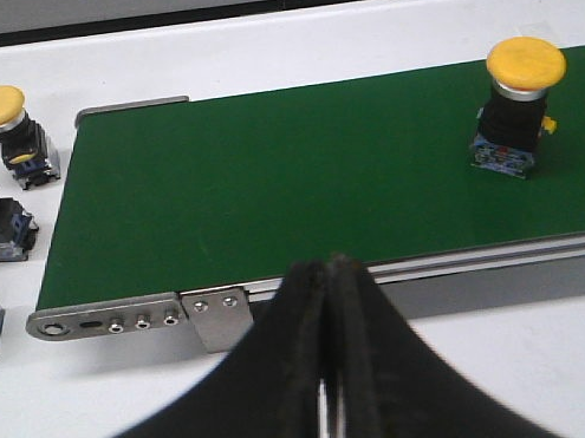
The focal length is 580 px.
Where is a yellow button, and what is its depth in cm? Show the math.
Pixel: (527, 63)
Edge pixels: (487, 63), (565, 63)
Apparent size = 565 - 487 = 78 px
True size ≈ 3.8 cm
Distance = focal length * true size / apparent size = 580 * 3.8 / 78 = 28.3 cm
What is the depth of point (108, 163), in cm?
36.9
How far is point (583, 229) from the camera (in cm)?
30.9
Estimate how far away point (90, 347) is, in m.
0.36
